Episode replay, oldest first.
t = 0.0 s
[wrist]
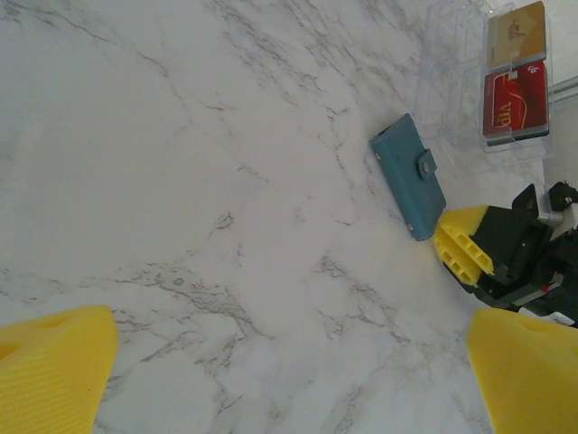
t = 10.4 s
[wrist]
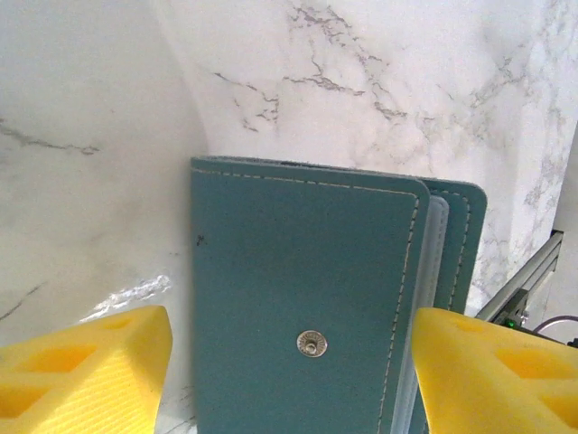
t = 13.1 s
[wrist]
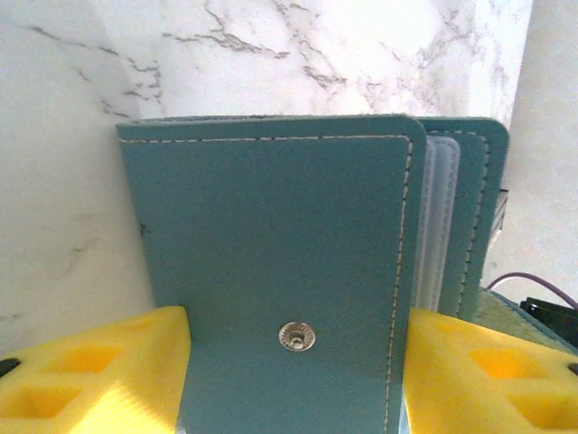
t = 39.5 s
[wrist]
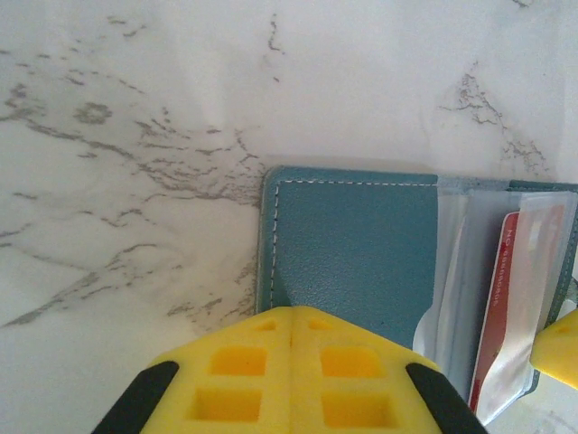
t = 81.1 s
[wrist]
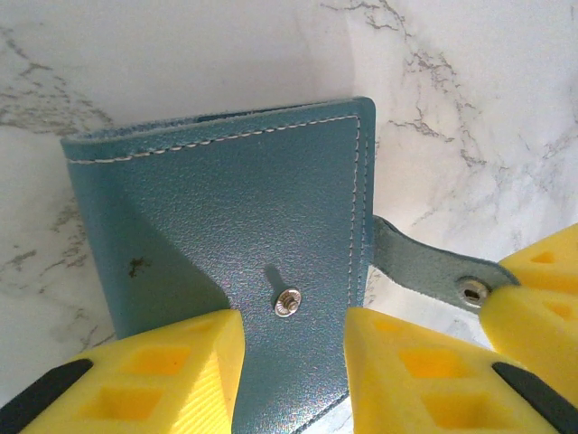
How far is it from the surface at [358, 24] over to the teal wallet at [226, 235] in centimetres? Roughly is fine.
7 centimetres.
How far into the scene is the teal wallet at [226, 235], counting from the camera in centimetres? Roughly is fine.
8 centimetres.
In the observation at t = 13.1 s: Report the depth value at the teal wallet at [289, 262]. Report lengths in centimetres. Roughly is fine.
8 centimetres.
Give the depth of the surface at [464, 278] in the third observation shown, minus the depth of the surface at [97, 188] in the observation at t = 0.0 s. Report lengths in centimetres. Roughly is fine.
-8 centimetres.
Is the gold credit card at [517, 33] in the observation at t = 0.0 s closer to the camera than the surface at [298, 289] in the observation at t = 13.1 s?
Nope.
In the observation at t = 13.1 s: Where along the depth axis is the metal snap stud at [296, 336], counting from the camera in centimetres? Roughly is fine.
9 centimetres.
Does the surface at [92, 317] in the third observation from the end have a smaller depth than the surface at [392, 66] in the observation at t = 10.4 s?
Yep.
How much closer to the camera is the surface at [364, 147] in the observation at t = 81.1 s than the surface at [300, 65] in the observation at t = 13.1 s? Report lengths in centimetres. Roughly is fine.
2 centimetres.
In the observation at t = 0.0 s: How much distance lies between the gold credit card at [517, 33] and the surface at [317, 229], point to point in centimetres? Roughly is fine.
36 centimetres.
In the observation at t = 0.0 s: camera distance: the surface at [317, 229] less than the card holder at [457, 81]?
Yep.
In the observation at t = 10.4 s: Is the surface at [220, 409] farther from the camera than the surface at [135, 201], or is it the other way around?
The surface at [220, 409].
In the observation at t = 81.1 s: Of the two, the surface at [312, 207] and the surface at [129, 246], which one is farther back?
The surface at [312, 207].
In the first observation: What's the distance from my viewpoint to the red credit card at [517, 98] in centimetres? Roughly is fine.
36 centimetres.
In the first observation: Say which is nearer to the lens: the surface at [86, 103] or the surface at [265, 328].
The surface at [86, 103].
